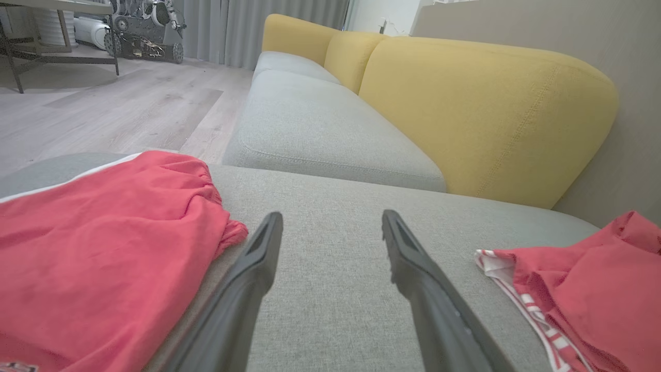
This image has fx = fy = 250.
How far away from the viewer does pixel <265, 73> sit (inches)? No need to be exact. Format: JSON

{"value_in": 51}

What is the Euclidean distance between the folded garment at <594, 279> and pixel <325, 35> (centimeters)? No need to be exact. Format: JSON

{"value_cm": 275}

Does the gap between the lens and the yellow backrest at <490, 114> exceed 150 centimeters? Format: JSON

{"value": false}

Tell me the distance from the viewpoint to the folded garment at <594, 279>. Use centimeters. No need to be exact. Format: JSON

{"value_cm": 24}

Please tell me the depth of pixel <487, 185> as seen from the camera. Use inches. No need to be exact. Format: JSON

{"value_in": 25}

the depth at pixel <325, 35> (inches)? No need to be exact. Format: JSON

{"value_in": 95}

